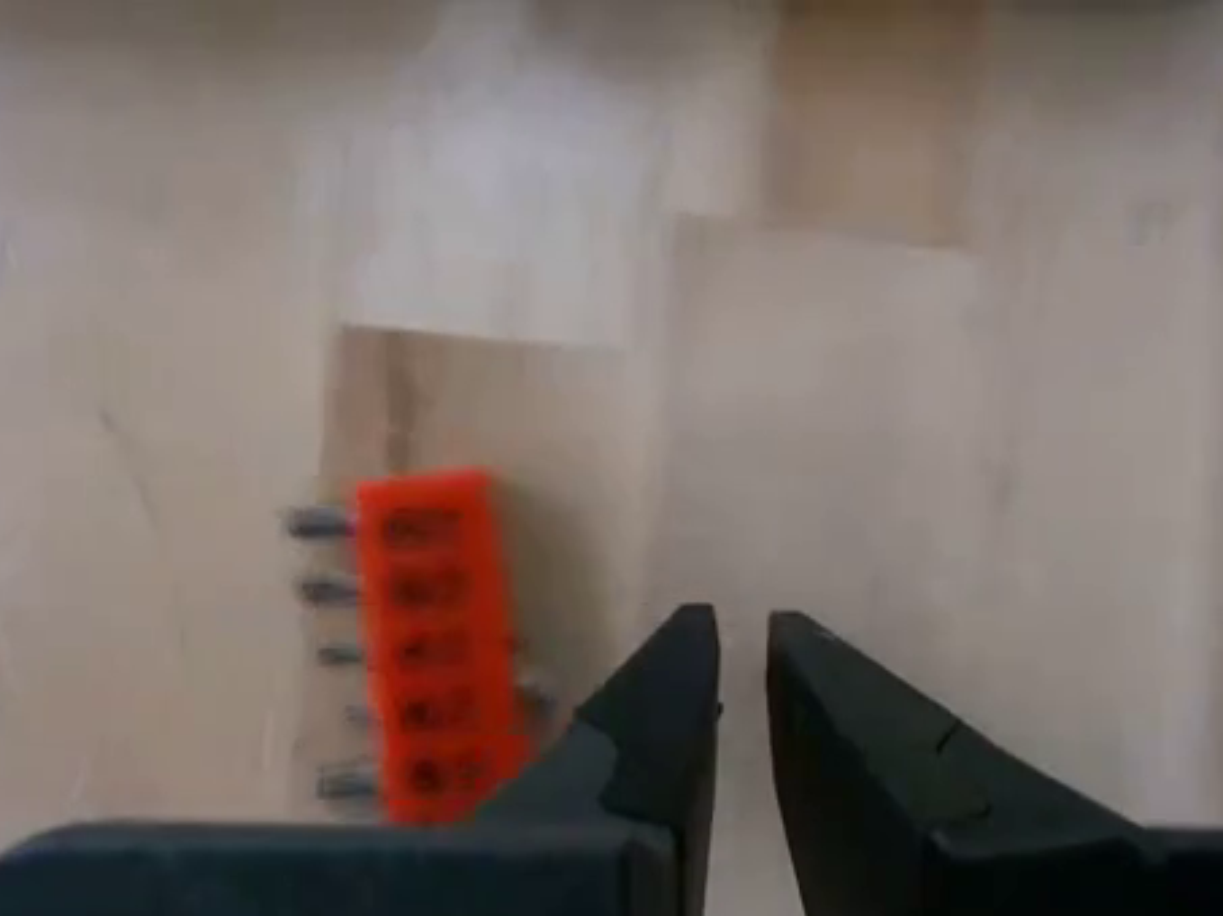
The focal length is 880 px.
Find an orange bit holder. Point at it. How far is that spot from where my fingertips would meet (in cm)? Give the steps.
Where the fingertips would meet: at (736, 647), depth ≈ 11.0 cm
Orange bit holder: at (427, 552), depth ≈ 10.3 cm
Forward = object depth - fingertip depth = 10.3 - 11.0 = -0.7 cm
Right of the fingertips ≈ -3.7 cm
Down from the fingertips ≈ -1.2 cm
Total distance = √(forward² + right² + down²) = √((-0.7)² + (-3.7)² + (-1.2)²) = 4.0 cm
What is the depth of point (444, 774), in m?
0.102
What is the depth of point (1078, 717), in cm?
12.8
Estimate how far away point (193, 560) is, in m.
0.110
